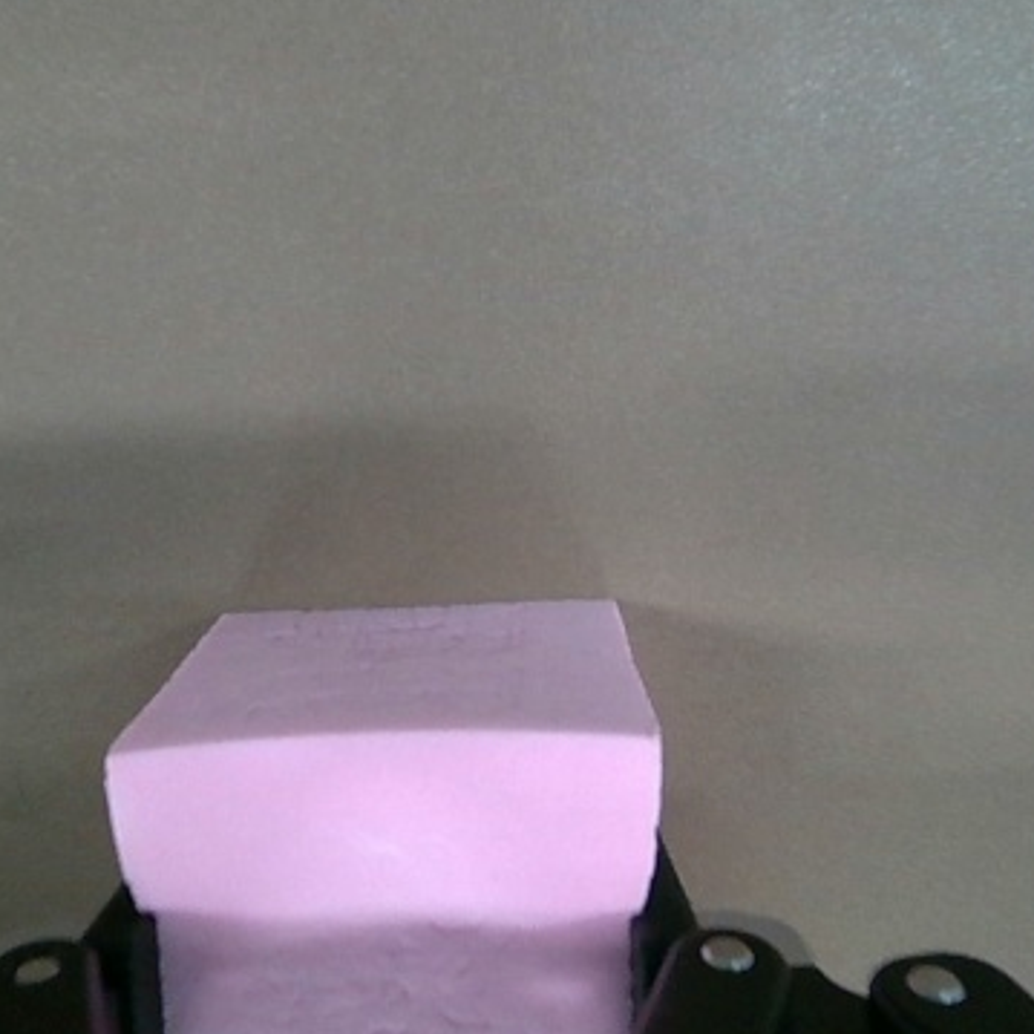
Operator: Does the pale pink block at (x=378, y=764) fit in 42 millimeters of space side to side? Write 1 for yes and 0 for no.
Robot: 0
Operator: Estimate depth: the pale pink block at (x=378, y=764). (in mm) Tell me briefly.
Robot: Roughly 121 millimeters from the viewpoint.
